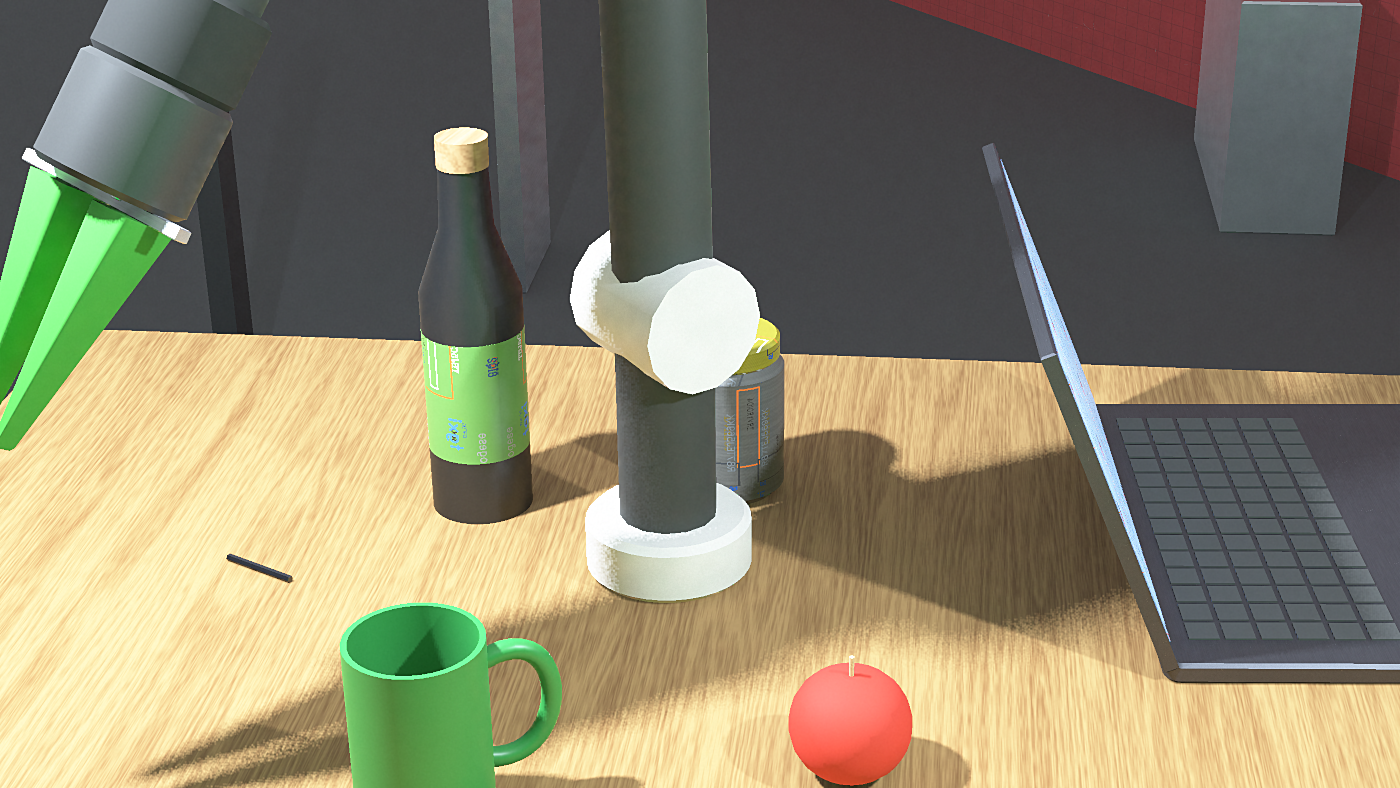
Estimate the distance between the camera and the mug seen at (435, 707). 0.97 m
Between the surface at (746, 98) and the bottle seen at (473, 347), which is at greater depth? the surface at (746, 98)
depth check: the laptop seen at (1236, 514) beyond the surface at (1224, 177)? no
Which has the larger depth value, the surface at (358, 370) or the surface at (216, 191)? the surface at (216, 191)
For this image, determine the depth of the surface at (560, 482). 1.34 m
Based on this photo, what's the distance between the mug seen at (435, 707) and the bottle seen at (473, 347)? 0.32 m
